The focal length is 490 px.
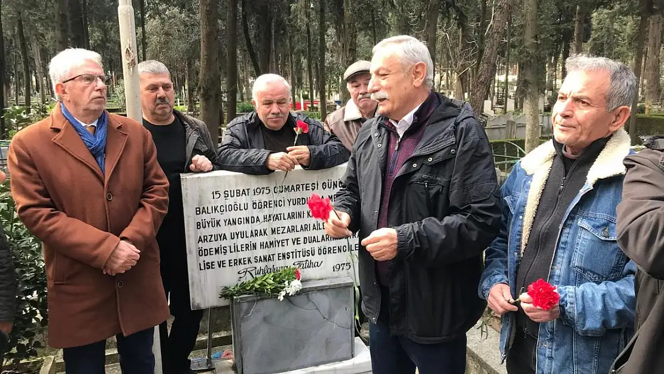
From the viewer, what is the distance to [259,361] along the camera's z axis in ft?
10.9

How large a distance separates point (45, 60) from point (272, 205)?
155 feet

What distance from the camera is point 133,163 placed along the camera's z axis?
256 cm

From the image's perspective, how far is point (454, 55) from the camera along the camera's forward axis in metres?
23.7

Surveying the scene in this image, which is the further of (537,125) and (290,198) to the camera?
(537,125)

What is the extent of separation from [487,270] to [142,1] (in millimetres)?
26366

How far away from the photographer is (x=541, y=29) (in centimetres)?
2072

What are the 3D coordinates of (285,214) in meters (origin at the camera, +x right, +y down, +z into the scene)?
(-0.32, 0.19, 3.33)

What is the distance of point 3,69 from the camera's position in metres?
18.8

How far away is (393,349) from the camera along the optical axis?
236cm

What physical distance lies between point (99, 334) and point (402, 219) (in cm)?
164

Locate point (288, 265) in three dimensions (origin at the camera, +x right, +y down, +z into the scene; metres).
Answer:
(-0.30, 0.55, 3.40)

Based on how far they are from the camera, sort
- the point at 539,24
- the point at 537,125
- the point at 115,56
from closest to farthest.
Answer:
the point at 537,125, the point at 539,24, the point at 115,56

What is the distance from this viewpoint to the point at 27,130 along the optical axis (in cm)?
239

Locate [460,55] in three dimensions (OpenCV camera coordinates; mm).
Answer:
(3919, -4020, 14875)

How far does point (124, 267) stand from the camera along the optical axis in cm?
240

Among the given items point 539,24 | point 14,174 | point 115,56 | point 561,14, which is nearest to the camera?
point 14,174

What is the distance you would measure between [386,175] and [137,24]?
33.2 meters

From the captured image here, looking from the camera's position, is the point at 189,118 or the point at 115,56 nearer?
the point at 189,118

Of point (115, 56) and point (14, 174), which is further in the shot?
point (115, 56)

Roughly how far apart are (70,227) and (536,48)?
15573 millimetres

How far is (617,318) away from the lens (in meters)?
1.73

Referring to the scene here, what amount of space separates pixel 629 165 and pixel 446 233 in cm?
67
